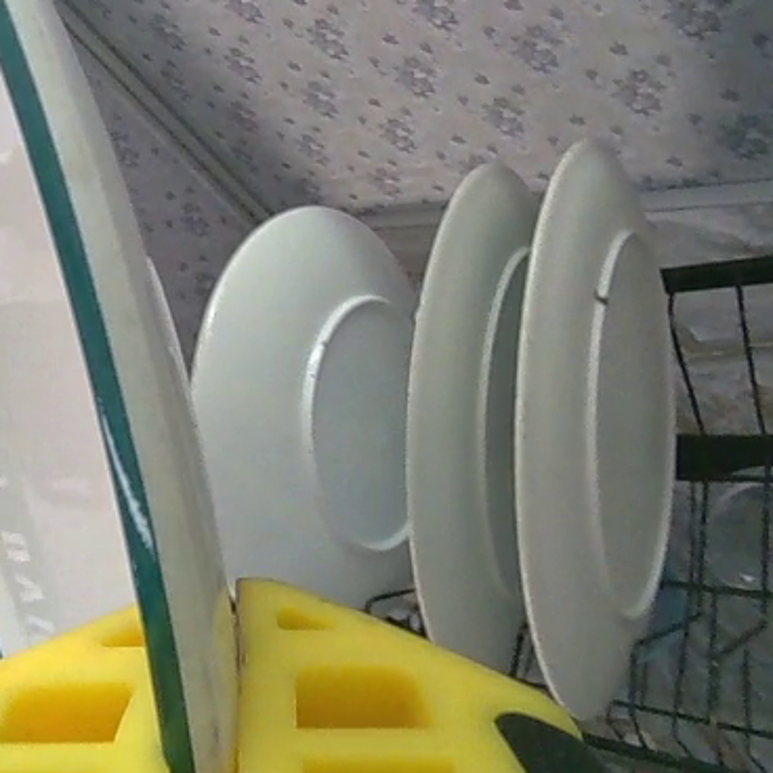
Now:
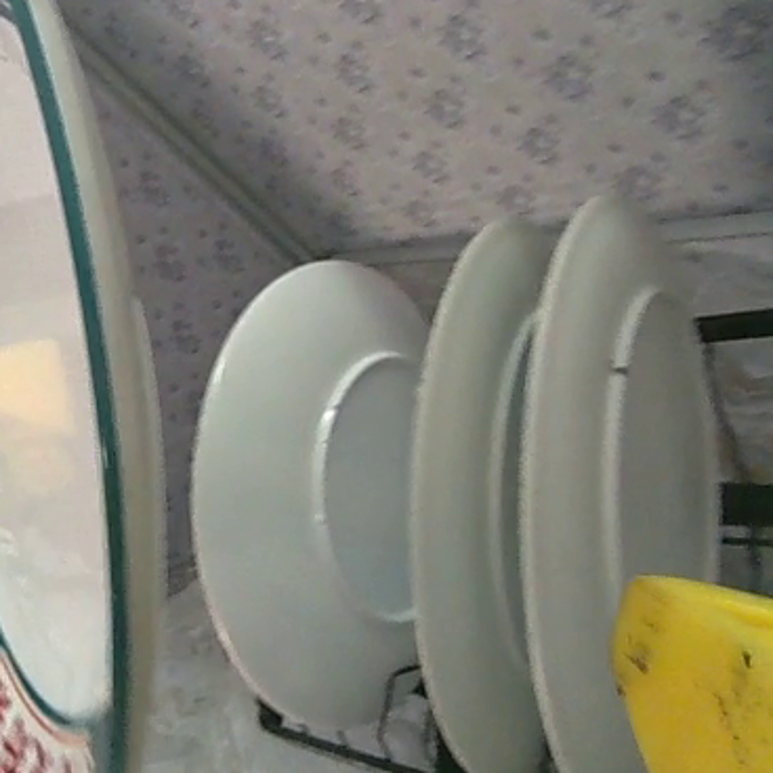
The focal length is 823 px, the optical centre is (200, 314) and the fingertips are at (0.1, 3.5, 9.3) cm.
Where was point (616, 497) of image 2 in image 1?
[597, 413]
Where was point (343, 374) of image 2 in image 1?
[331, 313]
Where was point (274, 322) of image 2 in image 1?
[267, 260]
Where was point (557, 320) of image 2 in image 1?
[549, 246]
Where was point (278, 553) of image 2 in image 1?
[269, 482]
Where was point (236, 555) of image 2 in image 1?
[229, 483]
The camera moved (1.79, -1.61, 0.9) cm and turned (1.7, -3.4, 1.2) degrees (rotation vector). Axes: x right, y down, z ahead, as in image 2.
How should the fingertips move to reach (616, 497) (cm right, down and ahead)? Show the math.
Match in image 1: (597, 413)
Lens distortion: small
Without the rotation = (597, 413) rotated by (-1.7, 3.4, -1.2) degrees = (663, 432)
Parallax in y = 432 − 497 = -65 px
Pixels from centre = 432 − 314 = 118 px
Depth = (focal length × move down − pixels from centre × move ahead) ÷ parallax = (823 × (-1.61) − 118 × 0.9) ÷ (-65) = (-1325.03 − 106.2) ÷ (-65) = -1431.23 ÷ (-65) = 22.0 cm
Right of the camera = (x − centre x) × depth ÷ focal length = (616 − 200) × 22.0 ÷ 823 = 11.1 cm
Down from the camera = (y − centre y) × depth ÷ focal length = (497 − 314) × 22.0 ÷ 823 = 4.9 cm
Offset = (right, down, depth) − fingertips = (11.1, 4.9, 22.0) − (0.1, 3.5, 9.3) = (11.0, 1.4, 12.7) cm
If I closed now, would that point be between the fingertips? no
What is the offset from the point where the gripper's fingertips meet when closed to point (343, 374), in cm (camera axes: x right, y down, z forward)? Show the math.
Match in image 1: (331, 313)
Lens distortion: small
Without the rotation = (331, 313) rotated by (-1.7, 3.4, -1.2) degrees = (382, 334)
Parallax in y = 334 − 374 = -40 px
Pixels from centre = 334 − 314 = 20 px
Depth = (focal length × move down − pixels from centre × move ahead) ÷ parallax = (823 × (-1.61) − 20 × 0.9) ÷ (-40) = (-1325.03 − 18) ÷ (-40) = -1343.03 ÷ (-40) = 33.6 cm
Right of the camera = (x − centre x) × depth ÷ focal length = (343 − 200) × 33.6 ÷ 823 = 5.8 cm
Down from the camera = (y − centre y) × depth ÷ focal length = (374 − 314) × 33.6 ÷ 823 = 2.4 cm
Offset = (right, down, depth) − fingertips = (5.8, 2.4, 33.6) − (0.1, 3.5, 9.3) = (5.7, -1.1, 24.3) cm
If I closed now, would that point be between the fingertips? no
